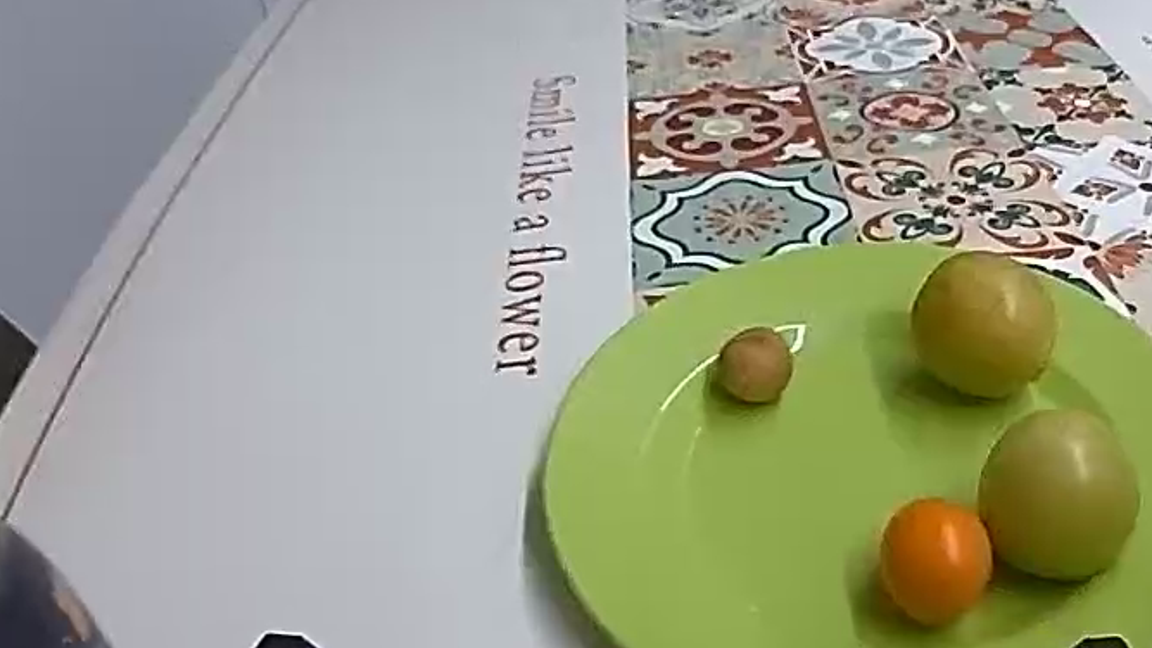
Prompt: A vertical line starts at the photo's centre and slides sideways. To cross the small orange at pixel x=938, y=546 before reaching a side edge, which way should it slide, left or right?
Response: Right

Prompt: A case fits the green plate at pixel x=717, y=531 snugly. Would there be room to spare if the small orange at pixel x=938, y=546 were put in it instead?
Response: Yes

